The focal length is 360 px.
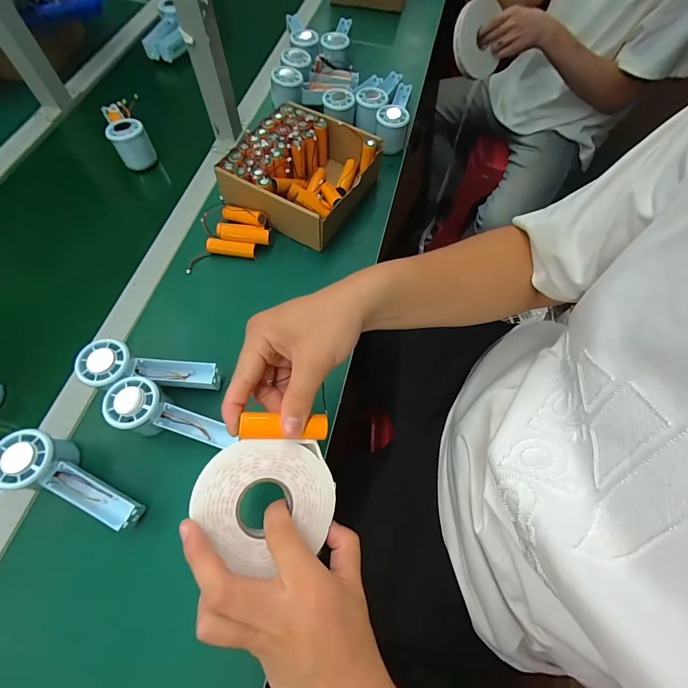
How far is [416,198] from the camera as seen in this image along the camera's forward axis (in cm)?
134.1

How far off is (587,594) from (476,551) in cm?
18.6

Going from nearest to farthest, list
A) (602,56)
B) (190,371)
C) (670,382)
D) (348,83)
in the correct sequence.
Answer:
(670,382) < (190,371) < (348,83) < (602,56)

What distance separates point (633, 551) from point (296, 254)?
0.495 meters

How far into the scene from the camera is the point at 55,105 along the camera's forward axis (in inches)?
26.02

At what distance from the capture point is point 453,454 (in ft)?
1.349

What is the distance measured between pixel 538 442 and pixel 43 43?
1.107 meters

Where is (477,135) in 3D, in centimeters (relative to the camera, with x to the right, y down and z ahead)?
(45.8, -71.3, 122.2)

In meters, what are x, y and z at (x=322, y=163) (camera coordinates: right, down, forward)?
(-0.038, -0.314, 0.621)

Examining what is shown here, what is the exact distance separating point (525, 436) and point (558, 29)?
38.16 inches

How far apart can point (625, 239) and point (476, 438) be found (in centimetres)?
22.7

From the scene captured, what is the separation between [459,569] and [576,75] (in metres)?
1.138

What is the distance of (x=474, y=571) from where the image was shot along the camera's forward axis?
1.283ft

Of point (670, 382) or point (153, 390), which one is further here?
point (153, 390)

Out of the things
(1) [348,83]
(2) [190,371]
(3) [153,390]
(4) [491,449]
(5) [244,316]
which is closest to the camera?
(4) [491,449]

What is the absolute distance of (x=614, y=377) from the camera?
26.8cm

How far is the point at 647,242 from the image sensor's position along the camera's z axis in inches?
10.06

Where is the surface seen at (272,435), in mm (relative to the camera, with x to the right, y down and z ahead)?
(-58, 74, 289)

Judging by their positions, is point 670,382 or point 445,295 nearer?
point 670,382

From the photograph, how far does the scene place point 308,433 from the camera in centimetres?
29.5

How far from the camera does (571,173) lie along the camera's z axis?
1024 mm

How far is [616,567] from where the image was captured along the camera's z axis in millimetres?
224

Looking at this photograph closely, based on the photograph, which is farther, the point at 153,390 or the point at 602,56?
the point at 602,56
